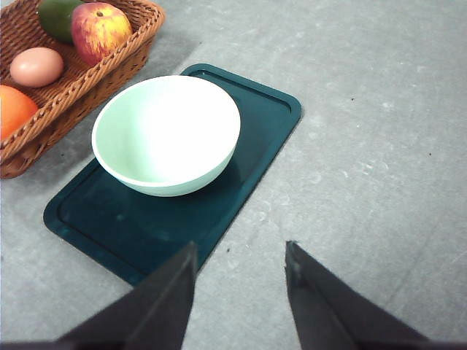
Measured across, the bowl at (166, 134) comes to 0.126 m.
From where the picture was taken, the egg at (38, 65) is about 0.381 m away.
From the tray at (130, 230) to the orange at (18, 107) it is 0.166 m.
